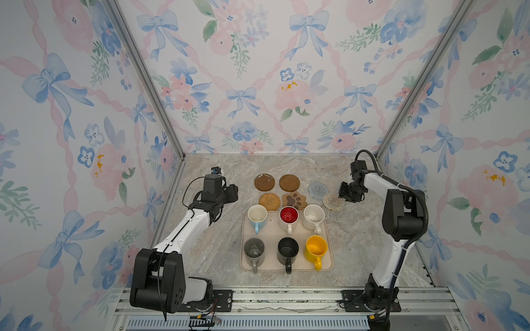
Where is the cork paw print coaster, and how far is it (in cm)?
(295, 199), 103.3 cm
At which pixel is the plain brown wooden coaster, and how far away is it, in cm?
(288, 182), 110.5 cm
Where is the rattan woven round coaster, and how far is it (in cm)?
(271, 201), 102.2 cm
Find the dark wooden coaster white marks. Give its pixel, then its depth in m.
(264, 182), 1.101 m
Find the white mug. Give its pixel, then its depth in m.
(314, 215), 0.935 m
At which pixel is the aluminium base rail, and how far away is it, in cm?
(252, 308), 74.3 cm
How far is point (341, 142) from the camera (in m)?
1.203
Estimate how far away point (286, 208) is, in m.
0.907
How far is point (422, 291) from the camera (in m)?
0.793
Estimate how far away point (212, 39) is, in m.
0.806
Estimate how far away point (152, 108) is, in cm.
97.6
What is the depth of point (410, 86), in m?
0.941
